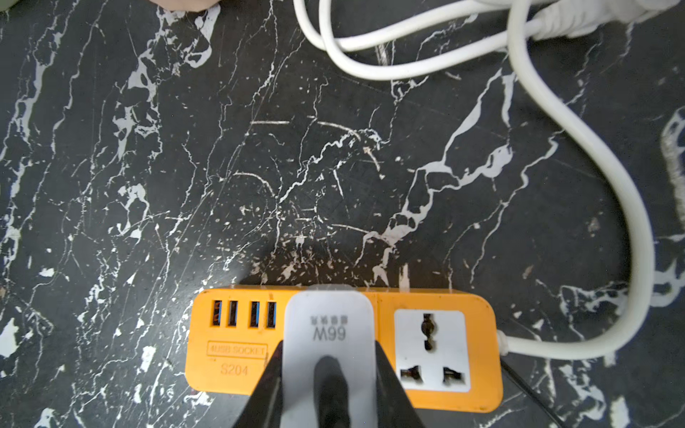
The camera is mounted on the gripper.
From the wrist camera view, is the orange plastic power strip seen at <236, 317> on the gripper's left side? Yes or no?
yes

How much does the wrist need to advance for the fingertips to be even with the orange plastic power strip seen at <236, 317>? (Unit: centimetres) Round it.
~4 centimetres

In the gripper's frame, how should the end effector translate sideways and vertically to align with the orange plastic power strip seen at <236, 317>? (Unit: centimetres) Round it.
6 centimetres to the left / 2 centimetres down

